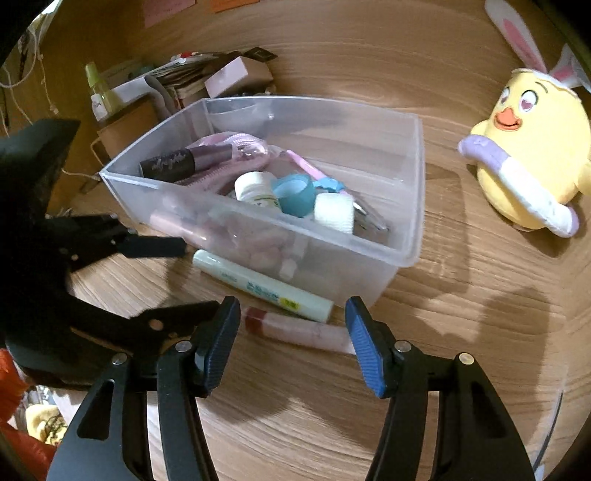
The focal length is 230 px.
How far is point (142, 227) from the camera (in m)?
0.212
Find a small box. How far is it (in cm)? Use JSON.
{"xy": [243, 72], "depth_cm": 22.7}
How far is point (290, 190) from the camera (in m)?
0.168
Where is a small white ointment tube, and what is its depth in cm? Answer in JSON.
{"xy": [310, 306], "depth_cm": 13.2}
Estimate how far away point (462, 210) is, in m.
0.184
